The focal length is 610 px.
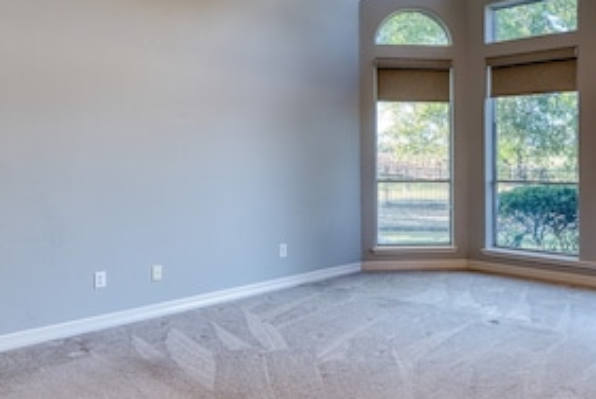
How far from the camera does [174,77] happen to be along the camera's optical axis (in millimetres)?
5324

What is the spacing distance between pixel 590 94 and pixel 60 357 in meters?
4.76

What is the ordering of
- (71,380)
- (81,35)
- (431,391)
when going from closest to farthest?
(431,391)
(71,380)
(81,35)

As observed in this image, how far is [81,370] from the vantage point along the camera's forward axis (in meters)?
4.15

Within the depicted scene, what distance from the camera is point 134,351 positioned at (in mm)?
4473

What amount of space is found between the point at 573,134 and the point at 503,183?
998 mm

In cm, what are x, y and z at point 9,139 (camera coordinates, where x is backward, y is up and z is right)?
(-460, 43, -187)

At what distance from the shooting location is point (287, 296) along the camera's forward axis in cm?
577

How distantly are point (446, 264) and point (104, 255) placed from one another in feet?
11.3

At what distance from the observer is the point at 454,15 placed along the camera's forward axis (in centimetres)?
635

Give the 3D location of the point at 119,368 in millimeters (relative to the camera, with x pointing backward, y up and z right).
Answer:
(-4147, -1024, -1033)

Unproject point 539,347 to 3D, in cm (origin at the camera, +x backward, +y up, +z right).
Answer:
(-392, -100, 164)

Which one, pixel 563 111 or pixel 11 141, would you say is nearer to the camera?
pixel 11 141

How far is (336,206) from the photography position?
21.3ft

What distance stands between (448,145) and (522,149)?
846mm

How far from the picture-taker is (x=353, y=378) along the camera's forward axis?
364 cm

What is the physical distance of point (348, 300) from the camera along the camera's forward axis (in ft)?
18.0

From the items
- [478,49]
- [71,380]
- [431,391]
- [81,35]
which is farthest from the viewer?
[478,49]

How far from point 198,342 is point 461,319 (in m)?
1.95

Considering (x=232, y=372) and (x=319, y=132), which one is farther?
(x=319, y=132)

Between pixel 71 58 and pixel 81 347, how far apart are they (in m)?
2.04

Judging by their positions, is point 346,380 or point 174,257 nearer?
point 346,380

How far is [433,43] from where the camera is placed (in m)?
6.46
